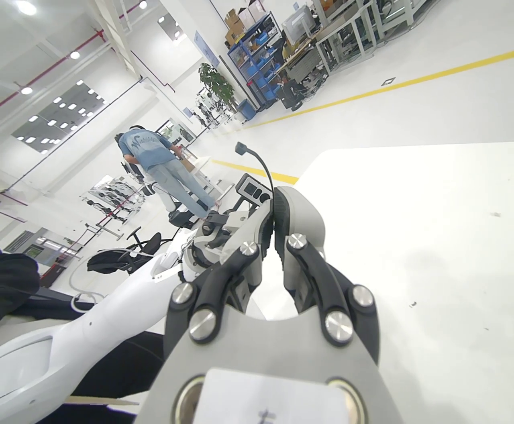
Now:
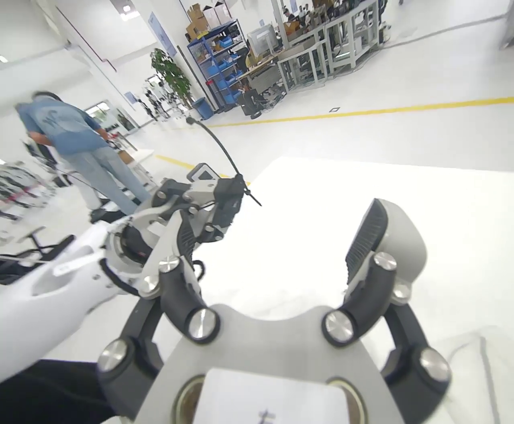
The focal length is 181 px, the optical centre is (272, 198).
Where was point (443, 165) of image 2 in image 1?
out of view
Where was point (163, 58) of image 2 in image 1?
[208, 70]
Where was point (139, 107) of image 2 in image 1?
[195, 119]
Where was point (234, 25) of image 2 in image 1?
[268, 18]
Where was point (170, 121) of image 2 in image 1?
[219, 127]
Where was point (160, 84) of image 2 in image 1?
[208, 95]
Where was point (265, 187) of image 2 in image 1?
[311, 185]
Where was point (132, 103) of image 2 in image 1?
[189, 117]
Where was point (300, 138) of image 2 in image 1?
[347, 123]
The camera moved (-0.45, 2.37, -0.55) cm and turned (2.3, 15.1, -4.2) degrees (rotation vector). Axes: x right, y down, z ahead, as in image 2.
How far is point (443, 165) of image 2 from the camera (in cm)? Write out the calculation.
Match in image 1: out of view, so can't triangulate
Estimated depth ≈ 126.9 cm
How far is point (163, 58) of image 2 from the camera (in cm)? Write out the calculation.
Match in image 1: (208, 70)
Lens distortion: small
Without the rotation = (208, 70) rotated by (-2.3, -15.1, 4.2) degrees = (161, 58)
Disparity in x = 161 - 163 = -2 px, too small to triangulate
Estimated depth ≈ 443.4 cm
